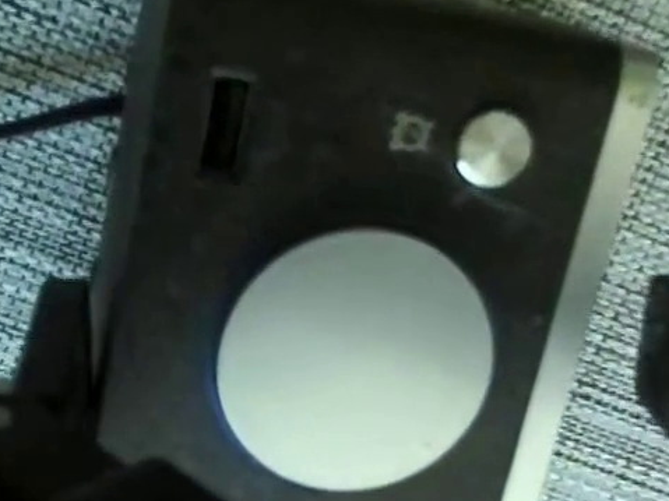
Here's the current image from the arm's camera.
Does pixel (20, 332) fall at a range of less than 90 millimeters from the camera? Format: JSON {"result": false}
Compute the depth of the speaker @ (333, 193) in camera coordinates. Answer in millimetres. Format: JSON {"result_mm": 142}
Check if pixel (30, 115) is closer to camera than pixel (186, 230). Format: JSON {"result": false}
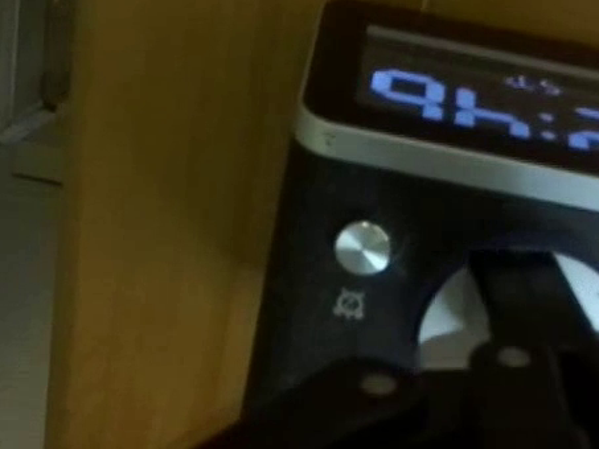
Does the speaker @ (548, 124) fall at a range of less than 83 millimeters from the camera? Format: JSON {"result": false}
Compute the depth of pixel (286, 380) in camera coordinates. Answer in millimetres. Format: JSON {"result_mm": 186}
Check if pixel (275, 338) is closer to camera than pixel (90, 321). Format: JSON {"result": true}
